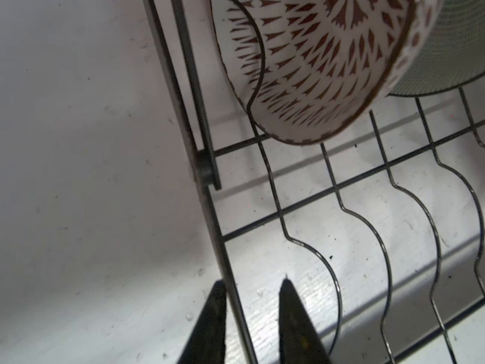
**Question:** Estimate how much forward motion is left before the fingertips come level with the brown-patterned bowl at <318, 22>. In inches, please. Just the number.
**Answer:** 2.7

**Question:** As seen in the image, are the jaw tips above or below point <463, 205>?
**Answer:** below

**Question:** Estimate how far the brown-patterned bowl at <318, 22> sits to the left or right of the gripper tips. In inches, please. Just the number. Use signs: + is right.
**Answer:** 1.3

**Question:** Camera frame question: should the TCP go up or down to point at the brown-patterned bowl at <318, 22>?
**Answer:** up

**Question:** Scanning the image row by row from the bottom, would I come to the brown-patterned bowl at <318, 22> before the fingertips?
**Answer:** no

